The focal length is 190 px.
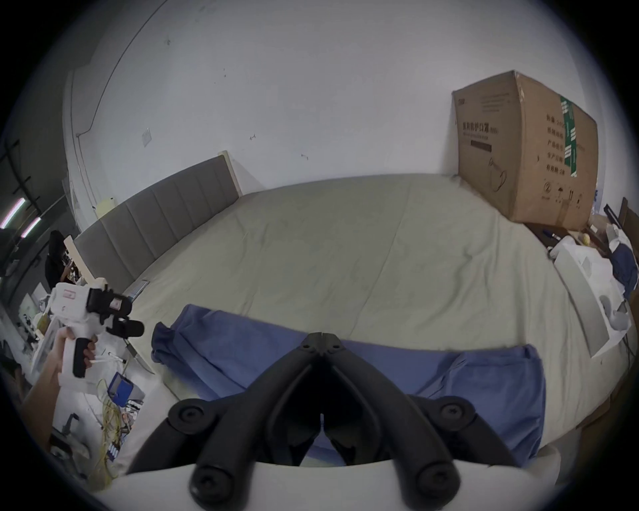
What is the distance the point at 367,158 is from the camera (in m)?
0.98

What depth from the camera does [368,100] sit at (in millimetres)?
781

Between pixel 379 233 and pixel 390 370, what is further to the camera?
pixel 379 233

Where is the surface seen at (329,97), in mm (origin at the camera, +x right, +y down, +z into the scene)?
(56, -887, 822)

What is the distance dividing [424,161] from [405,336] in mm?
1032

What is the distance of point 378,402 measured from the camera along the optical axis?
4.7 cm

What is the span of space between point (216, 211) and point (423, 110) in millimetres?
1401

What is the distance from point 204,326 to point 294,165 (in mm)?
1104

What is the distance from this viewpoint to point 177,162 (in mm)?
1349

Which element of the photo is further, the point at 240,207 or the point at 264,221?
the point at 240,207

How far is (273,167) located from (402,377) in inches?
51.78

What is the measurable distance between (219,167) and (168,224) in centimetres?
56.6

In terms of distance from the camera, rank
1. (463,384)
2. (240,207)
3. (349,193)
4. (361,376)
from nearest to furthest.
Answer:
(361,376), (463,384), (349,193), (240,207)

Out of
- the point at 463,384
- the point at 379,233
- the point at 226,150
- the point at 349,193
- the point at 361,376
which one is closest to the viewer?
the point at 361,376

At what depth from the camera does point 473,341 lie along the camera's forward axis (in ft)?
0.65

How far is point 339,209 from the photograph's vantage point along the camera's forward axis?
2.201 feet

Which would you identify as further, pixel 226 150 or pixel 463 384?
pixel 226 150

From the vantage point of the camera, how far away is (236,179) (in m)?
1.31

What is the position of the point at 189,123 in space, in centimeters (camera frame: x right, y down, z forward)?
(-108.3, -110.1, 108.1)

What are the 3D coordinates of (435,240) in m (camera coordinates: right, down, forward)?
(0.284, -0.037, 0.406)

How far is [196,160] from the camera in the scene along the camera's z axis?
129.1 centimetres

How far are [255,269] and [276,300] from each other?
13.6cm

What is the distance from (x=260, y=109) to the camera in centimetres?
94.5
